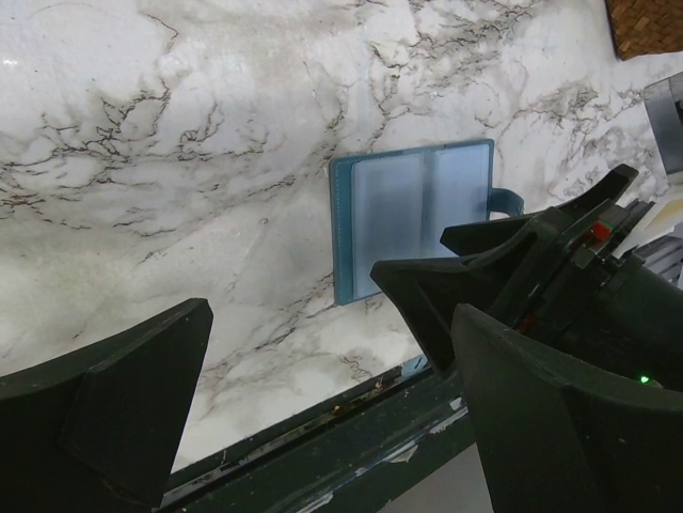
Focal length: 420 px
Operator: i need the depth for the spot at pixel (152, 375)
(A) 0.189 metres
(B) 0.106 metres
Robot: (B) 0.106 metres
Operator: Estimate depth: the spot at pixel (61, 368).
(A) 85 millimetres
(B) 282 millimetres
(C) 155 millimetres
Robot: (A) 85 millimetres
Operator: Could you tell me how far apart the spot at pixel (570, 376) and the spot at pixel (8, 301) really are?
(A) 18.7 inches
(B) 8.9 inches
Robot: (B) 8.9 inches
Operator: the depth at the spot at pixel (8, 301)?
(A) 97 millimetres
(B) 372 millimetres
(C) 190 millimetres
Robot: (C) 190 millimetres
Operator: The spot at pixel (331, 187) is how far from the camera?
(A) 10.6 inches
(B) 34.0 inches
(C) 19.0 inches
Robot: (A) 10.6 inches
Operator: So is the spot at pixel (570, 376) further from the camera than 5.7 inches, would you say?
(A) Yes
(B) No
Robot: (B) No
